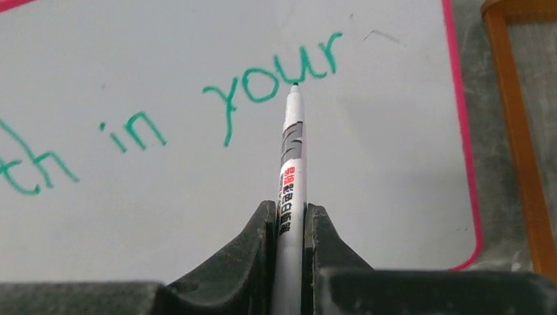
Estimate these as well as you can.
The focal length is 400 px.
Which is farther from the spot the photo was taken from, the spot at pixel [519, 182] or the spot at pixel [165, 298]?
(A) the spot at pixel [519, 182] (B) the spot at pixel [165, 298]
(A) the spot at pixel [519, 182]
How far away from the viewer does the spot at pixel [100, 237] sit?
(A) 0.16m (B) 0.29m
(B) 0.29m
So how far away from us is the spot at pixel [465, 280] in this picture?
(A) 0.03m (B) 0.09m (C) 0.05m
(A) 0.03m
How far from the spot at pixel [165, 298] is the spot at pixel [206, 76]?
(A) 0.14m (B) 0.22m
(B) 0.22m
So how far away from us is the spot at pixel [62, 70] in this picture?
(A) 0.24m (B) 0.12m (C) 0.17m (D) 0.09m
(A) 0.24m
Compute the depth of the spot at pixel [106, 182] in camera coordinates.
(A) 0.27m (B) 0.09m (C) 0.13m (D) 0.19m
(A) 0.27m
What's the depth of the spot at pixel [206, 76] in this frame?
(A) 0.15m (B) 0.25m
(B) 0.25m
